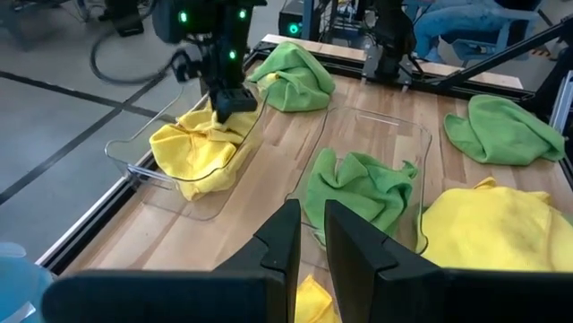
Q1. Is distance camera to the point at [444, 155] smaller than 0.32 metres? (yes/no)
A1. no

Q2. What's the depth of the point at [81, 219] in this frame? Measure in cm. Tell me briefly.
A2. The range from the camera to the point at [81, 219] is 43.3 centimetres.

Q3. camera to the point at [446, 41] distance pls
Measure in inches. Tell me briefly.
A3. The distance between the lens and the point at [446, 41] is 80.6 inches.

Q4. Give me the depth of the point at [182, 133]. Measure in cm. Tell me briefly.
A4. From where the picture was taken, the point at [182, 133] is about 48.8 centimetres away.

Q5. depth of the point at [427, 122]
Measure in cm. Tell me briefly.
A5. The camera is separated from the point at [427, 122] by 64.9 centimetres.

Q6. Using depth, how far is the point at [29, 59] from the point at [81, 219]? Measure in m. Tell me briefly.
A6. The point at [29, 59] and the point at [81, 219] are 3.250 metres apart.

